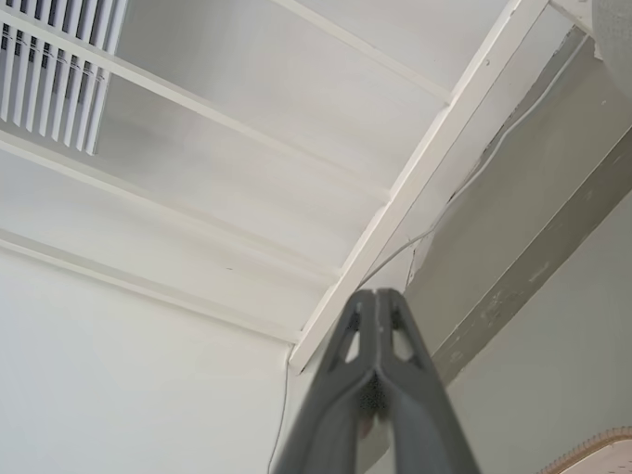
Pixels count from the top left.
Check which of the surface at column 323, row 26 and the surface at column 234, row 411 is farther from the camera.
The surface at column 234, row 411
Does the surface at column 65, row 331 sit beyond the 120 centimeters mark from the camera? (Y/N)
N
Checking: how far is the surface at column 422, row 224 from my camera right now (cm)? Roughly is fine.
Roughly 101 centimeters
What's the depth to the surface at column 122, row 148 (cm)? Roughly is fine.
Roughly 97 centimeters
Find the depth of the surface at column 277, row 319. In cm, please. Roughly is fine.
Roughly 100 centimeters
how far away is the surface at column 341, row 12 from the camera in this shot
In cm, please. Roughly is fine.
Roughly 86 centimeters
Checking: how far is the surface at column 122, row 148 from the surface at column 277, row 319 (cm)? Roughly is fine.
Roughly 47 centimeters
